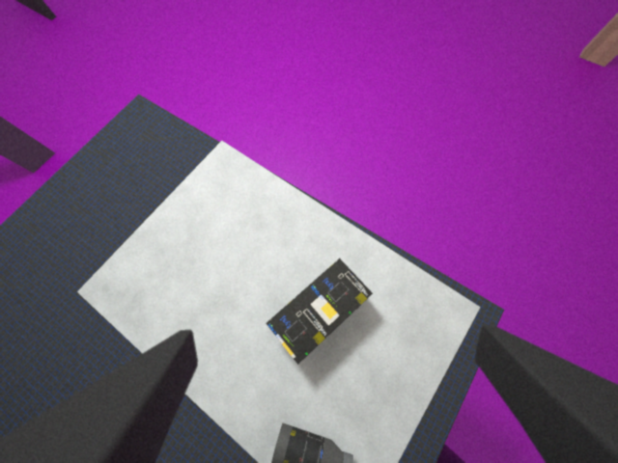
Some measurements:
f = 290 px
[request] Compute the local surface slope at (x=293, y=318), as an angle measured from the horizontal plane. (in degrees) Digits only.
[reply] 0
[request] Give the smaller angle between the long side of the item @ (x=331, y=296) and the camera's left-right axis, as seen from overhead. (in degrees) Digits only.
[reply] 41
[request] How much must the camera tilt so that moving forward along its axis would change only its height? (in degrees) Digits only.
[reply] 19
